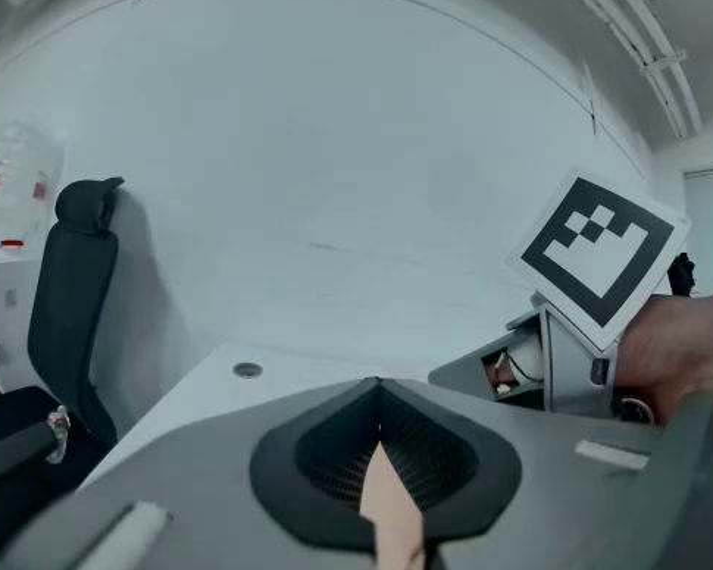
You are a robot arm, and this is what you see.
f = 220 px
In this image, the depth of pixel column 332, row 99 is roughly 53 cm.
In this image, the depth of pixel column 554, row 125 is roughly 61 cm.
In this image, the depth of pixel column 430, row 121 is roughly 56 cm.
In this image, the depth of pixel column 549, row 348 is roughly 8 cm.
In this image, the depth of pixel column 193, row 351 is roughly 56 cm.
